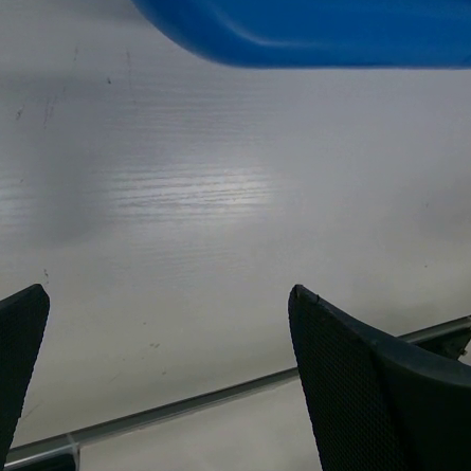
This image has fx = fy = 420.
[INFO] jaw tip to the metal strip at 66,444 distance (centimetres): 27.5
